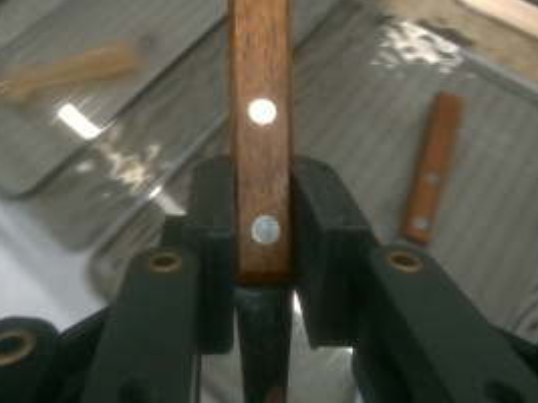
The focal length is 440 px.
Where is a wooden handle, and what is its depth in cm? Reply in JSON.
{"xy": [258, 11], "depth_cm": 9.1}
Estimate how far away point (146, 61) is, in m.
0.286
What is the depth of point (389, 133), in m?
0.259
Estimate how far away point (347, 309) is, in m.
0.074
